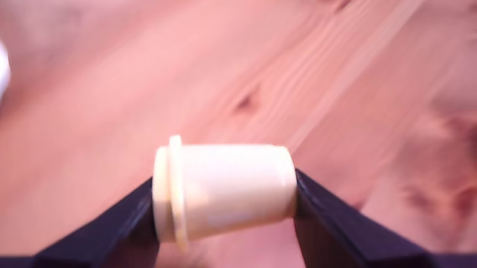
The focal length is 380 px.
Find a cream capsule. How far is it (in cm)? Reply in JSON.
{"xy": [223, 192], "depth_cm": 10.5}
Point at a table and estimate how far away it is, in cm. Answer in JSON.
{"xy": [292, 21], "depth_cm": 30.2}
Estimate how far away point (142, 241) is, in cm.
10.0
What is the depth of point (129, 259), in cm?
9.1
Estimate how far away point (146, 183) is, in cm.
11.8
